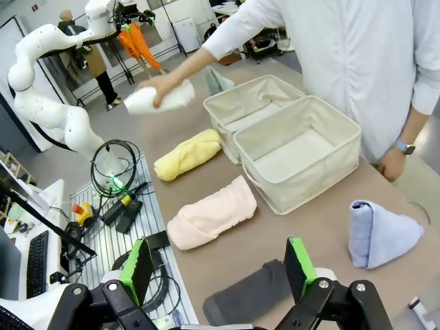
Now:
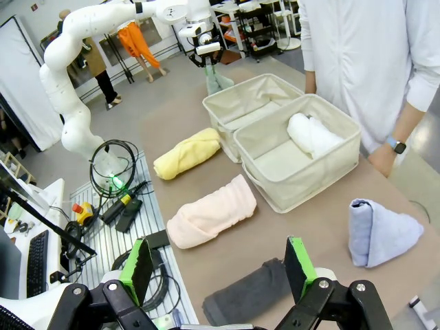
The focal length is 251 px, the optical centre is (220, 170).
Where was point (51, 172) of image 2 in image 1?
[51, 172]
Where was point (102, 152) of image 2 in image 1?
[103, 152]
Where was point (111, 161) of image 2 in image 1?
[111, 161]
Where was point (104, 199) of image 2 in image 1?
[104, 199]
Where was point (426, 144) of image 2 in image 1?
[426, 145]
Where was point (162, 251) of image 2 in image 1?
[162, 252]
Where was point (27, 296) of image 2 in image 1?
[27, 297]
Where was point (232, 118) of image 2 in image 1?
[232, 119]
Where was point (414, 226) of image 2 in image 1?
[414, 227]
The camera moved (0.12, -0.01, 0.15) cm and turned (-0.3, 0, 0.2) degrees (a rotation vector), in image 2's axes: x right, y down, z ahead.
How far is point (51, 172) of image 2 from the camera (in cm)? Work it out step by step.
Match in image 1: (51, 172)
Lens distortion: too large to triangulate
Depth by eye: about 291.8 cm
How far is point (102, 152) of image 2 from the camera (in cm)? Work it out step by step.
Match in image 1: (103, 152)
Lens distortion: too large to triangulate
Depth by eye: about 95.6 cm
